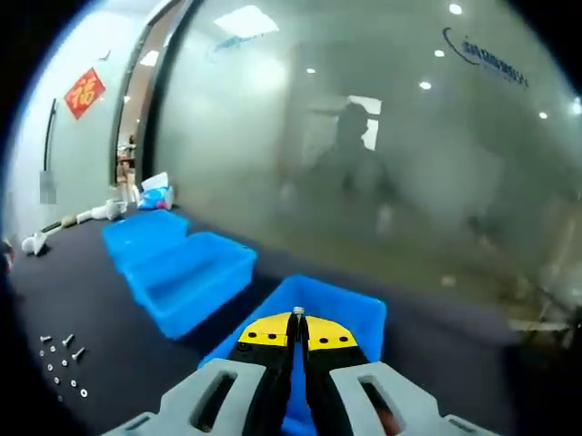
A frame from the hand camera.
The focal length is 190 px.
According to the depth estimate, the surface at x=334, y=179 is 337 mm from the camera.
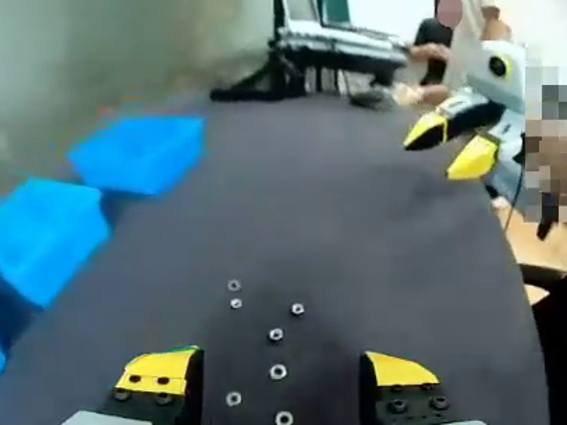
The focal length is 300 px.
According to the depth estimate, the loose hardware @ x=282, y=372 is 161 mm from the camera.
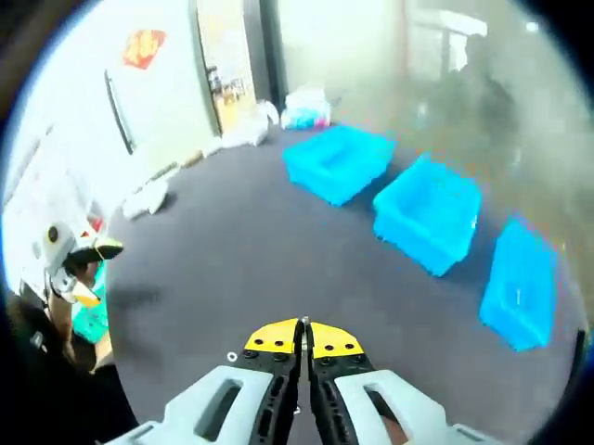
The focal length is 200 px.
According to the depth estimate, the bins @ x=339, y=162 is 347 mm from the camera.
